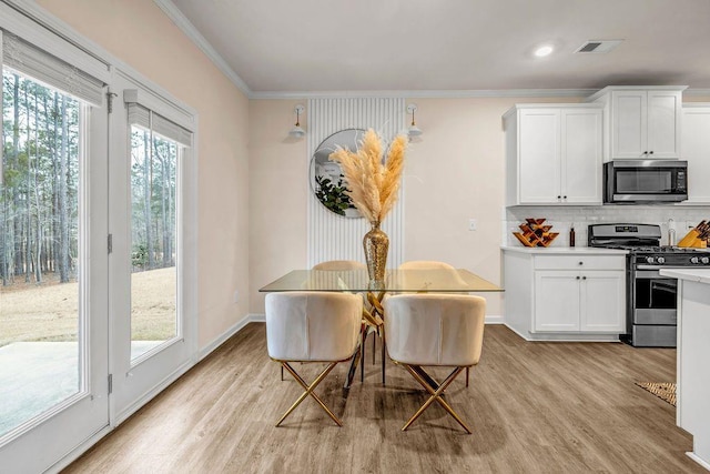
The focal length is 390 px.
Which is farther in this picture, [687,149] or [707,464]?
[687,149]

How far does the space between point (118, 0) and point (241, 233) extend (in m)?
2.50

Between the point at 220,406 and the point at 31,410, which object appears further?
the point at 220,406

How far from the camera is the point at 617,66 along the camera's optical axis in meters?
3.76

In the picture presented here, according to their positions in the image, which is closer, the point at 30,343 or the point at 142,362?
the point at 30,343

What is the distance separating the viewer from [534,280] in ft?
12.4

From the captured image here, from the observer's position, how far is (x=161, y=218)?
2.72 metres

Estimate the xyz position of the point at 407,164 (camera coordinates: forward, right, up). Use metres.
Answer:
(4.50, 0.61, 0.83)

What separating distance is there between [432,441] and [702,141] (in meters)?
4.39

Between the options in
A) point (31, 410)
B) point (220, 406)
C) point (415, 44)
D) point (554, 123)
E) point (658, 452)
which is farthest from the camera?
point (554, 123)

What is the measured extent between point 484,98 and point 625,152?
154 cm

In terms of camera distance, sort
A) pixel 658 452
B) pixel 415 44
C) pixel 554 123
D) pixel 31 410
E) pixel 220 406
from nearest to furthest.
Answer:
pixel 31 410 → pixel 658 452 → pixel 220 406 → pixel 415 44 → pixel 554 123

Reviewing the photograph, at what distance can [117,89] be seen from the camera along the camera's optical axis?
84.7 inches

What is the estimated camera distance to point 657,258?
142 inches

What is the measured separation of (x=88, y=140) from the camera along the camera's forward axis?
196 centimetres

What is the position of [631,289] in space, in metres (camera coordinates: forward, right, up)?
(3.67, 2.60, -0.49)

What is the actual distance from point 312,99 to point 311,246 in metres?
1.70

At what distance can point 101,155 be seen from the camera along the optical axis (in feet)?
6.71

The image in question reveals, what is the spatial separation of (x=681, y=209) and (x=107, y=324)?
5.48m

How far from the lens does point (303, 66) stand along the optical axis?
3.77 m

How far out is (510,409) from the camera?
2373 millimetres

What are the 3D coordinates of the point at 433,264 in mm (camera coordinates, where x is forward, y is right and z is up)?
(3242, 648, -230)

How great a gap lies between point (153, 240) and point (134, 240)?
0.74 ft
